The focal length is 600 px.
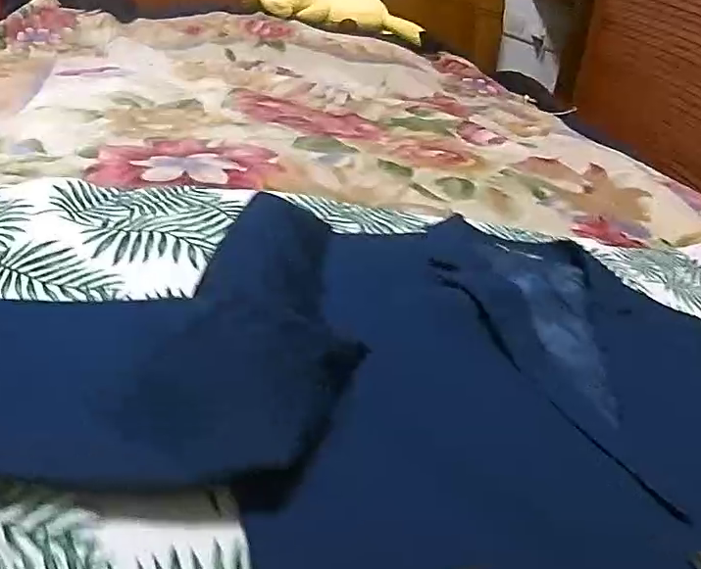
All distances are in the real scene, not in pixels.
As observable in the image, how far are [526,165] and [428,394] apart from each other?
0.680 metres

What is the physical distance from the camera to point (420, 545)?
237mm

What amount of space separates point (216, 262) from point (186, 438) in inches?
4.11

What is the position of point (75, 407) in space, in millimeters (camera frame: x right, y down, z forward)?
(-127, 56, 253)

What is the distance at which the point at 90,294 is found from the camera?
36.9cm

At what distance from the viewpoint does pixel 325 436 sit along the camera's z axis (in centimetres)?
28.5

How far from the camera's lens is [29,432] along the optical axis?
9.21 inches

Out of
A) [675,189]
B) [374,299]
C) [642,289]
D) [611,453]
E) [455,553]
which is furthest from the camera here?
[675,189]

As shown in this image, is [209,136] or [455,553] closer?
[455,553]

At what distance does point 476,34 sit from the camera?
185.5cm

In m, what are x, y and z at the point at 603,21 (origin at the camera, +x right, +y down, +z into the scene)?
(0.772, -0.781, 1.531)

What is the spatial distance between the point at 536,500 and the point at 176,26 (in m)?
1.346

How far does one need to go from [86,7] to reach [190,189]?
1.093m

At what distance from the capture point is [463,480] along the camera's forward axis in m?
0.274

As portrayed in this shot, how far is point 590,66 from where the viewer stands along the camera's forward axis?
1602 millimetres

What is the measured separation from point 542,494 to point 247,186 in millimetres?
410

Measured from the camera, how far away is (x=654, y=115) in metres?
1.366

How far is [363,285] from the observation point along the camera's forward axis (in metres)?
0.414

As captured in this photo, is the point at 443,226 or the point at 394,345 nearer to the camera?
the point at 394,345

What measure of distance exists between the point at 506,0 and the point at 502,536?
2.106m

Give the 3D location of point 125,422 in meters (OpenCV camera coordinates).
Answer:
(-0.100, 0.061, 0.249)

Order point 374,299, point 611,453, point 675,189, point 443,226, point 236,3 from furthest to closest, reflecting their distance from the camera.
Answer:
point 236,3 > point 675,189 > point 443,226 > point 374,299 > point 611,453

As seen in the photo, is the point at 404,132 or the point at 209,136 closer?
the point at 209,136
